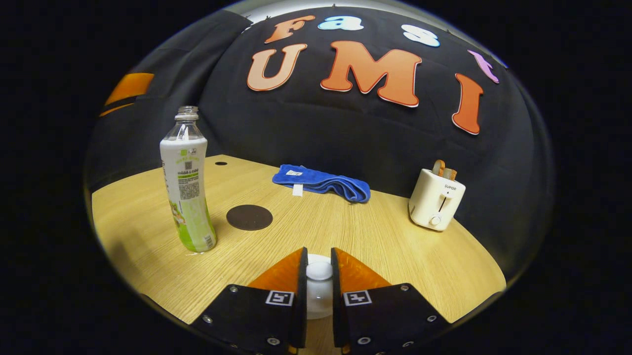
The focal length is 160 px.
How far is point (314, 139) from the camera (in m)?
0.544
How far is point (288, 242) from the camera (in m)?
0.236
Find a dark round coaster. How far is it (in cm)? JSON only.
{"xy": [249, 217], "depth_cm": 27.9}
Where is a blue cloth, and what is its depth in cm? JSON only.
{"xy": [319, 181], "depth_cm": 46.6}
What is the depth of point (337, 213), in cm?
36.1
